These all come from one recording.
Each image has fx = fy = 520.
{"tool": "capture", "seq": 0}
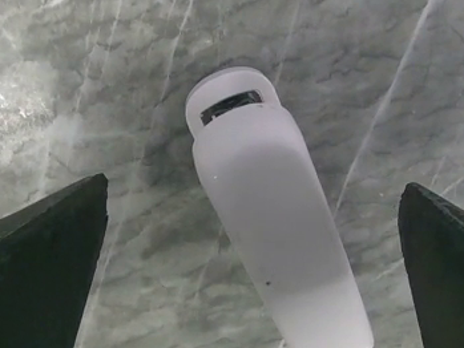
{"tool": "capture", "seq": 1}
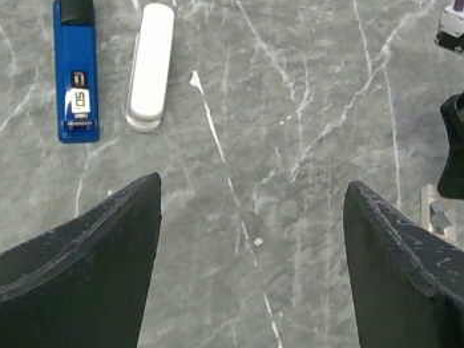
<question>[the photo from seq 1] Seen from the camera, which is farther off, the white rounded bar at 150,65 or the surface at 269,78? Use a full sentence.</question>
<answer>Ranking the white rounded bar at 150,65 and the surface at 269,78 by depth, the farther comes out as the surface at 269,78.</answer>
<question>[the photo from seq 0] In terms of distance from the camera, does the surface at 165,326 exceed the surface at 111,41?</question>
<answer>Yes.</answer>
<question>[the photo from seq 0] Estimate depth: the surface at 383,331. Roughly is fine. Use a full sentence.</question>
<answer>The estimated depth of the surface at 383,331 from the camera is 23 centimetres.</answer>
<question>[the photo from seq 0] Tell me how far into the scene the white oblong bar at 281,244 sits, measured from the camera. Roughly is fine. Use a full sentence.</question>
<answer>The estimated depth of the white oblong bar at 281,244 from the camera is 14 centimetres.</answer>
